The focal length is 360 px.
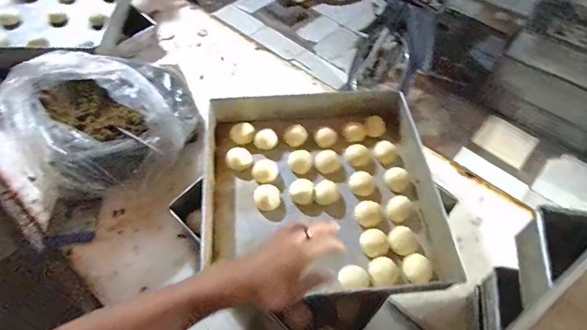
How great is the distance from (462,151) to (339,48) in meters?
1.117

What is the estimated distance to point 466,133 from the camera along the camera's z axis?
220.0 centimetres

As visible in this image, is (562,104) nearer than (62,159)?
No

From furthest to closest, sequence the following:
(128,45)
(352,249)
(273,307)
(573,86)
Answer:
(573,86) → (128,45) → (352,249) → (273,307)

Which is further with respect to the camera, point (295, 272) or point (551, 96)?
point (551, 96)

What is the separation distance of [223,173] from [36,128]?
1.331ft

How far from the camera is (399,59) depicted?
1992 millimetres

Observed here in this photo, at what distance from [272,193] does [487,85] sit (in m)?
1.932

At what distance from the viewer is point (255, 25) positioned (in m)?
2.623

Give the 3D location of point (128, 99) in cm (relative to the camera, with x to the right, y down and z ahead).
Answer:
(-35.0, -13.9, 76.3)

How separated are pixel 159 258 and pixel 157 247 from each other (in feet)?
0.071

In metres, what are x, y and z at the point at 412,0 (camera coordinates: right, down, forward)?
(0.586, -0.808, 1.776)

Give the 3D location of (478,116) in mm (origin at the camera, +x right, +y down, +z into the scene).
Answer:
(1119, -290, 2178)

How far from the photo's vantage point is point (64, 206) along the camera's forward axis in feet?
2.525

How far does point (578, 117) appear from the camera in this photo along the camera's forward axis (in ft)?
6.474

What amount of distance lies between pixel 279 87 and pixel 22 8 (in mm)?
778

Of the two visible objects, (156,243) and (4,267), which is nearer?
(156,243)

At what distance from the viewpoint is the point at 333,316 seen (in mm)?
616

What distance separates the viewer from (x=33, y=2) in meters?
1.047

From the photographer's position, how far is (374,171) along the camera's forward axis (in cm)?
73.2

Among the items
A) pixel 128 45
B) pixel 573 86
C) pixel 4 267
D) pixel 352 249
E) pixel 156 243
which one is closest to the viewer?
pixel 352 249

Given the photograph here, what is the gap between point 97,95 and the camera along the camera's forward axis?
86.4 cm

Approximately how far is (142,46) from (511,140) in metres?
2.016
